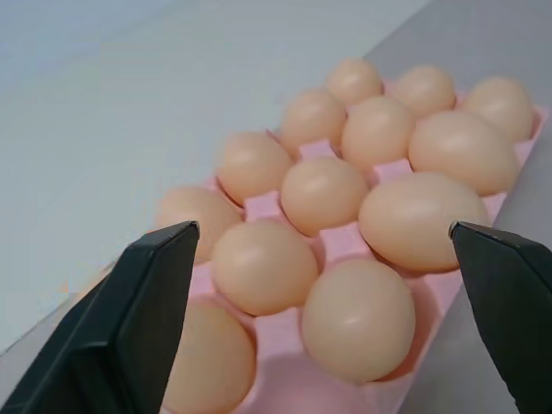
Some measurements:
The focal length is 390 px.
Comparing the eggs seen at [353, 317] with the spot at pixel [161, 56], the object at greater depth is the spot at pixel [161, 56].
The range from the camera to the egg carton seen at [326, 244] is 160 millimetres.
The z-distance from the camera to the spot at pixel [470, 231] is 93 millimetres.
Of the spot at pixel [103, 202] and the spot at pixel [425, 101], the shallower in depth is the spot at pixel [425, 101].
